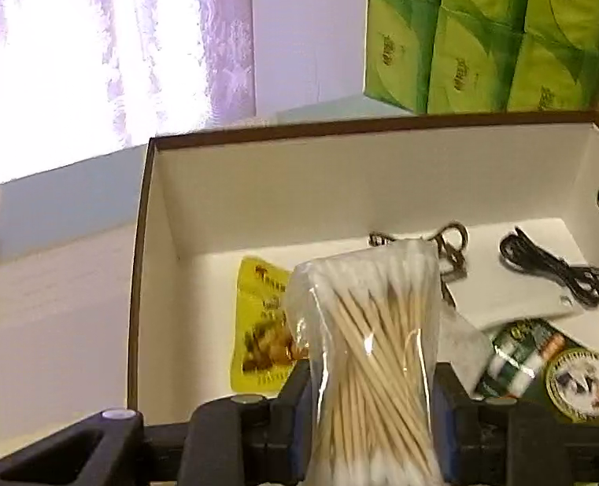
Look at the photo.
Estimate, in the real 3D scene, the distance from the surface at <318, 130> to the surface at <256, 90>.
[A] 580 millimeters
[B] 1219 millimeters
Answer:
B
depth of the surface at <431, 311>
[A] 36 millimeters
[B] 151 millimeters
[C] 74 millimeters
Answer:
B
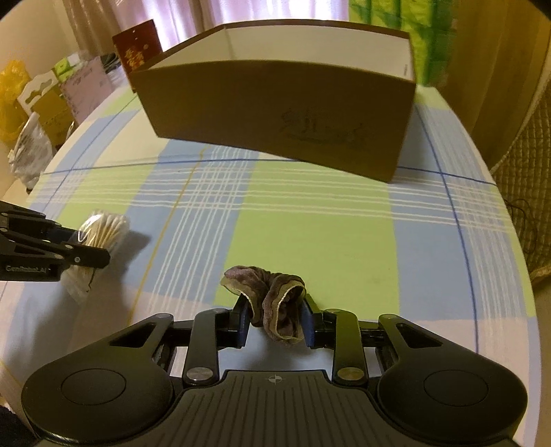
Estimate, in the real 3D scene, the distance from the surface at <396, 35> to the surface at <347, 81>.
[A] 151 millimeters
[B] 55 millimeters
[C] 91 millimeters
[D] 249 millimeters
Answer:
D
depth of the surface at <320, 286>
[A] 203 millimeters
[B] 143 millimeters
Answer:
A
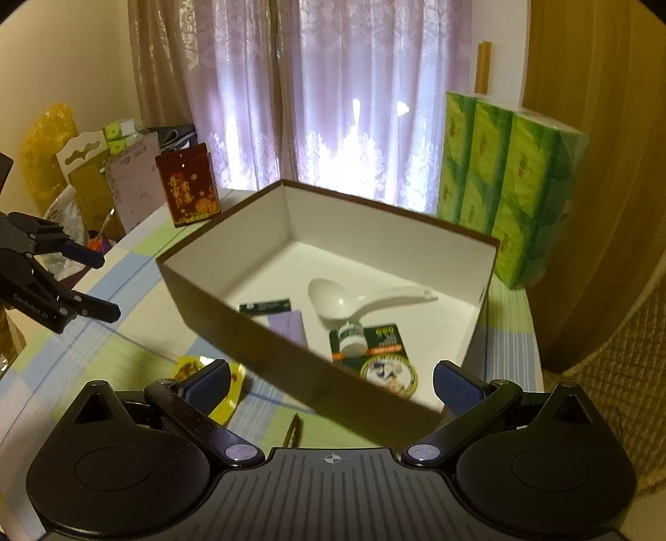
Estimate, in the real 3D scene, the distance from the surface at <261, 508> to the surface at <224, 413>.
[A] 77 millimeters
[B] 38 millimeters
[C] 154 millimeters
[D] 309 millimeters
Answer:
D
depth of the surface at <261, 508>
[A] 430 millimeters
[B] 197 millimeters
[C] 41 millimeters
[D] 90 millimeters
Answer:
C
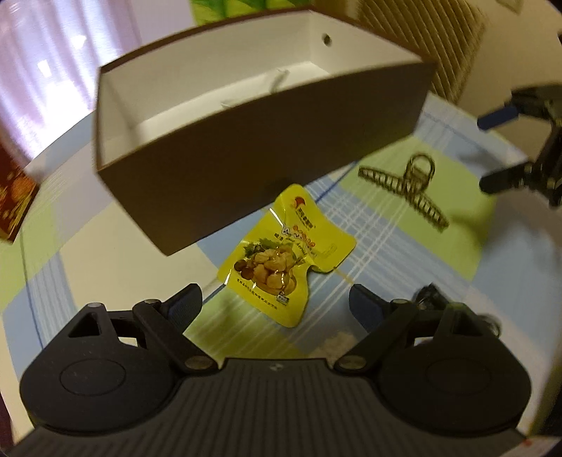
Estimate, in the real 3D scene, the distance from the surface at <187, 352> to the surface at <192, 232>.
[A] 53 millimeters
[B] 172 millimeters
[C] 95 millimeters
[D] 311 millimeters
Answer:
B
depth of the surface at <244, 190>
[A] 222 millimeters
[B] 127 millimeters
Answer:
A
